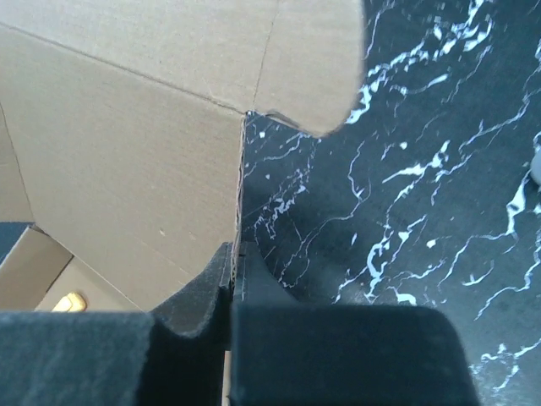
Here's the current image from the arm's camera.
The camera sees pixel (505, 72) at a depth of 12.8 inches.
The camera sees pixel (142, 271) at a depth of 9.2 inches.
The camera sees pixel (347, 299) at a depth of 11.6 inches.
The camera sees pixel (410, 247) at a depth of 11.6 inches.
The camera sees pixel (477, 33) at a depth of 13.7 inches.
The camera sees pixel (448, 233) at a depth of 11.5 inches.
